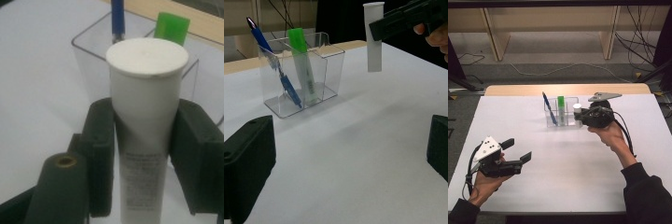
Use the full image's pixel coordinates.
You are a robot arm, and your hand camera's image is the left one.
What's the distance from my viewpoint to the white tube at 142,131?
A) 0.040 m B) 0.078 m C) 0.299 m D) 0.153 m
B
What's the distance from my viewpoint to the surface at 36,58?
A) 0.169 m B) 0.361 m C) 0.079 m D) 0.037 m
B
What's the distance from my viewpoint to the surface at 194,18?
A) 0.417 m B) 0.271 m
A
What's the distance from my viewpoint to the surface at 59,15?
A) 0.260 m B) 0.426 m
B
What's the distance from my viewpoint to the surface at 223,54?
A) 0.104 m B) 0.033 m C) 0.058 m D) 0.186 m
D
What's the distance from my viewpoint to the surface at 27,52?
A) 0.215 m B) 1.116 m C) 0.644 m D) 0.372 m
D
